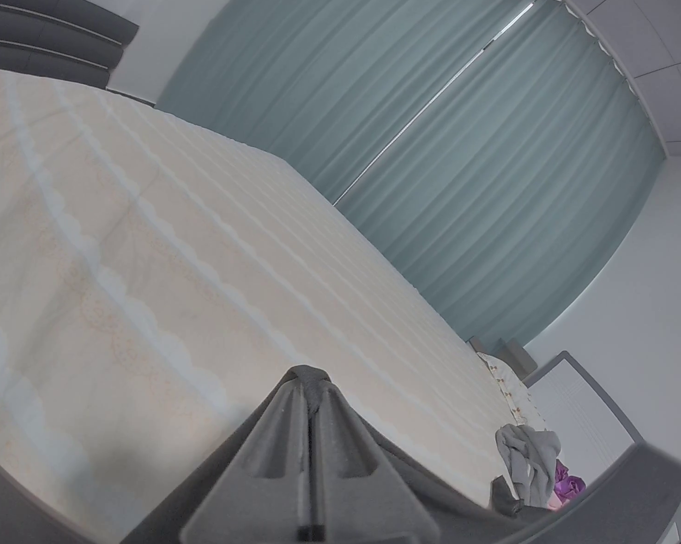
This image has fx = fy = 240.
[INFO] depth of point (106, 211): 4.9 in
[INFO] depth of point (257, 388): 5.6 in
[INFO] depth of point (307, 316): 9.9 in
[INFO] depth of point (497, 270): 55.5 in
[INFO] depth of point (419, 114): 47.1 in
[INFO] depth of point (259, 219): 13.1 in
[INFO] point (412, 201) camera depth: 53.3 in
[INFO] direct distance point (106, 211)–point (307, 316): 8.2 in
